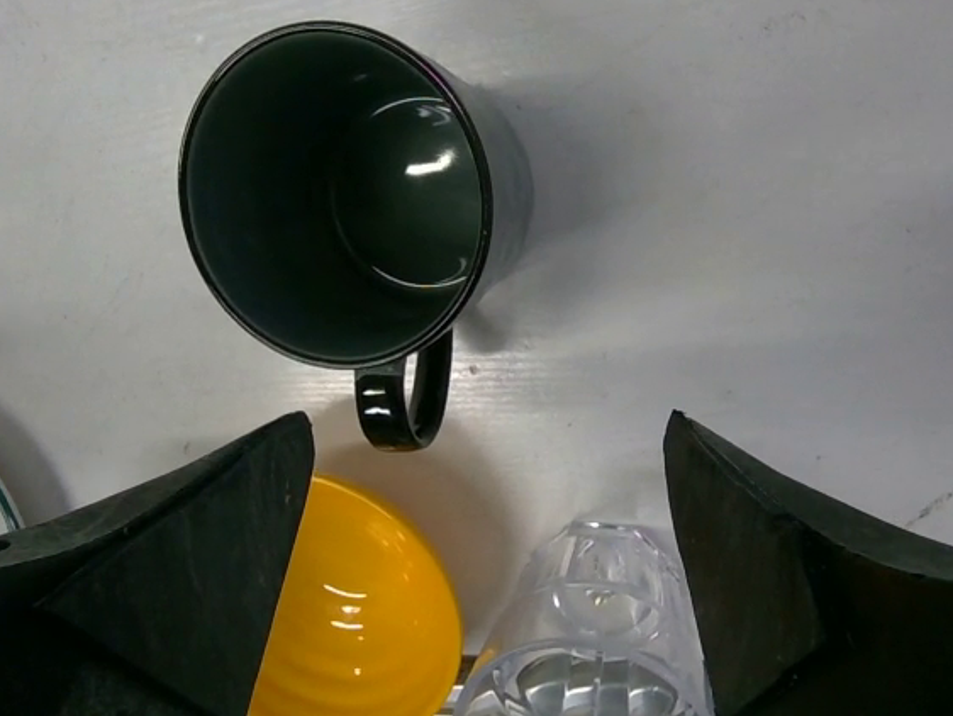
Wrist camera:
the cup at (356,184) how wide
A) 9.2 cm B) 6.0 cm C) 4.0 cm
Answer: A) 9.2 cm
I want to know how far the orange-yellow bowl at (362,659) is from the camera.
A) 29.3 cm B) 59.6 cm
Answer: A) 29.3 cm
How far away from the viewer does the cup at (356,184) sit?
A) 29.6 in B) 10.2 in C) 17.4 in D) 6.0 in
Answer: B) 10.2 in
